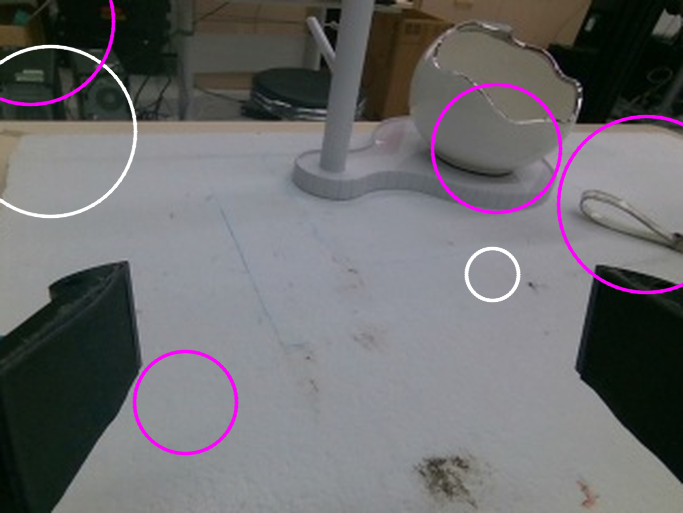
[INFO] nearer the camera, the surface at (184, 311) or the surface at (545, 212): the surface at (184, 311)
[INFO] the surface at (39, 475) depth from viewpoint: 5.8 cm
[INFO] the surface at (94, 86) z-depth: 141.9 cm
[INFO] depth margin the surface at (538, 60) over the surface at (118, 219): 13.6 cm
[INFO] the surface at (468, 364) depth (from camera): 23.5 cm
